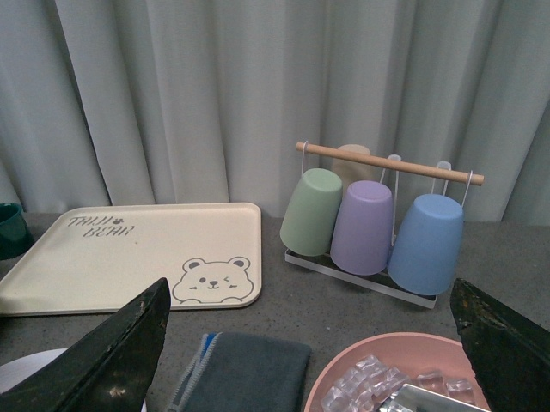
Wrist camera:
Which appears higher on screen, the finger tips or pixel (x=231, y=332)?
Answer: the finger tips
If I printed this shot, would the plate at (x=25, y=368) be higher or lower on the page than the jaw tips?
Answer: lower
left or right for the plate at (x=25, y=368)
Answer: left
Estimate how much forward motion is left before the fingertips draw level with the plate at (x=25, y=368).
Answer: 14.5 centimeters
